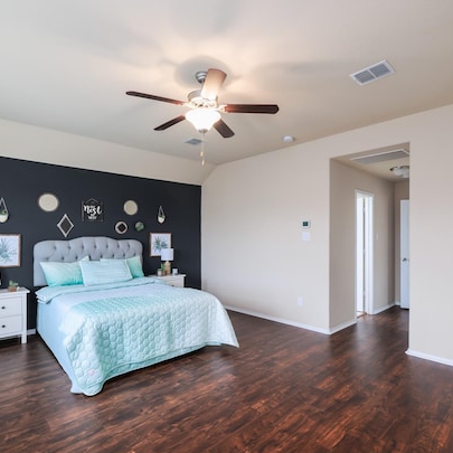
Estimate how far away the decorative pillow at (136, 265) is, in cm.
498.0
